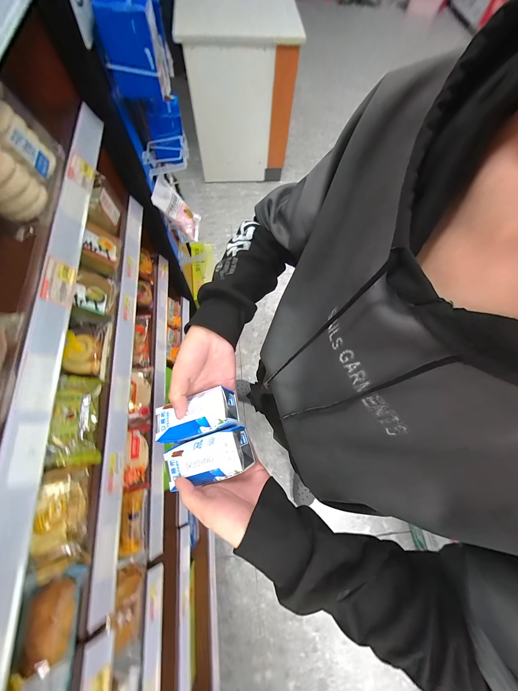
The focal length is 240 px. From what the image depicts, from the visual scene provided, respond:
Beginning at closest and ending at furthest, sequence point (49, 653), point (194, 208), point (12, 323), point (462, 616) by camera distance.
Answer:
point (462, 616)
point (12, 323)
point (49, 653)
point (194, 208)

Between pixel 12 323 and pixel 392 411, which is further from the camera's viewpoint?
pixel 12 323

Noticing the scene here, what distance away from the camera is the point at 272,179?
2305 millimetres

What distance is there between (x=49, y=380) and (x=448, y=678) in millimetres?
491

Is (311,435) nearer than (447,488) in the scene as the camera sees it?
No

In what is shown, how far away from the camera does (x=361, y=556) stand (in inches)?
9.22

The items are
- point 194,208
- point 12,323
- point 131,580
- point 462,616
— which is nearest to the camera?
point 462,616

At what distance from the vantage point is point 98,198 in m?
0.541

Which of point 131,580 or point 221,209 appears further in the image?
point 221,209

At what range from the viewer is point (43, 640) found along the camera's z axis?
0.314 meters

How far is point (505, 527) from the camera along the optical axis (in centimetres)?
17.1

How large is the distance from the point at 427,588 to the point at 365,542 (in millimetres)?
62

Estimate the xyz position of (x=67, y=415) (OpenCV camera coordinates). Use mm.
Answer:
(-323, 117, 411)

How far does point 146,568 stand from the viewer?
0.555 meters

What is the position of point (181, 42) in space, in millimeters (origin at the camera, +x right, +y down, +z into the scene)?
(-410, -1603, 1289)

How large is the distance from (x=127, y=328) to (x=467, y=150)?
64.1 cm

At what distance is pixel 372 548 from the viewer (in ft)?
0.806

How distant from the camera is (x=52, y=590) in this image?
336 millimetres

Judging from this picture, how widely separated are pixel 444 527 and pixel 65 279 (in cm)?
53.0

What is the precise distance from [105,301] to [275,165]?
2458 millimetres

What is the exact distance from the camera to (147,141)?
2.004ft

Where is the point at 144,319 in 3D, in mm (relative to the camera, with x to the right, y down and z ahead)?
(-356, -82, 759)
